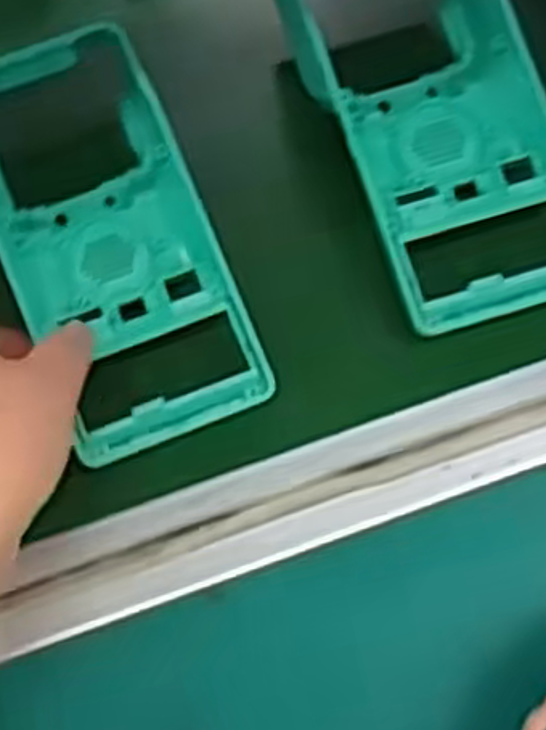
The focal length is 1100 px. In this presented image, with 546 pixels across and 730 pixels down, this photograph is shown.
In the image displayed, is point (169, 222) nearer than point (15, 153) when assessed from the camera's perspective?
Yes

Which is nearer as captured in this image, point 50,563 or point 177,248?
point 50,563

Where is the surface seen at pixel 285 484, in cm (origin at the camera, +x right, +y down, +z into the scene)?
(0.4, 4.4, 40.7)

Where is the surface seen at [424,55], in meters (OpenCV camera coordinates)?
(0.070, -0.143, 0.517)

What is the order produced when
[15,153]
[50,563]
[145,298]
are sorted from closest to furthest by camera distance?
[50,563]
[145,298]
[15,153]

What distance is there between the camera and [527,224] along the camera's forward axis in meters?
0.468

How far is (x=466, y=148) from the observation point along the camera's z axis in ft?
1.518

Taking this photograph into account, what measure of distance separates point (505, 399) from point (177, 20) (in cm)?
24.6

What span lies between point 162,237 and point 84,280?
3.8cm

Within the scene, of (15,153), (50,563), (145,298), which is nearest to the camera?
(50,563)

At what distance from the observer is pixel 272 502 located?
0.401 meters

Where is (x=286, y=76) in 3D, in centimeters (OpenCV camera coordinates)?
(0.6, -13.3, 50.7)

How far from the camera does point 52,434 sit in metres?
0.351

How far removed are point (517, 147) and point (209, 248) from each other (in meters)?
0.137

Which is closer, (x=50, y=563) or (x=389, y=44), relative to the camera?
(x=50, y=563)

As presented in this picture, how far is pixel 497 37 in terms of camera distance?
474 mm

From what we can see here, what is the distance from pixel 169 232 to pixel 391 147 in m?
0.099

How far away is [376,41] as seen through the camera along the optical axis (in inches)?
20.87

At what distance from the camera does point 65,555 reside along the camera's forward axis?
1.292 ft

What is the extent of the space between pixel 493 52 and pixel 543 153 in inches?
2.21

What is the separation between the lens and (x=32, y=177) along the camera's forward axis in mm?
520

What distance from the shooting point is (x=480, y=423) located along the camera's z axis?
1.359 feet
